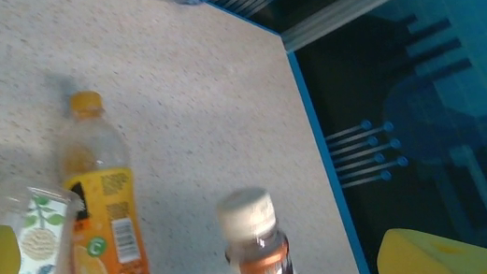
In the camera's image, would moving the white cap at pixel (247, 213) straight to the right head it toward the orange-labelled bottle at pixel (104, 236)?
no

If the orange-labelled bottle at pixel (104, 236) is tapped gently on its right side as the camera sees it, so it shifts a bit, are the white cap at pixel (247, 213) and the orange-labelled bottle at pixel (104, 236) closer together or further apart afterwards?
further apart

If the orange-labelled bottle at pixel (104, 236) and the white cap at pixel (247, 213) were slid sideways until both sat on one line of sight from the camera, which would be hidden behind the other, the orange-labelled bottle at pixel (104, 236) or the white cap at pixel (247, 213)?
the orange-labelled bottle

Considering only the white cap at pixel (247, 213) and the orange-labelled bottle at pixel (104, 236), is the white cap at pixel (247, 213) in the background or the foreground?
the foreground

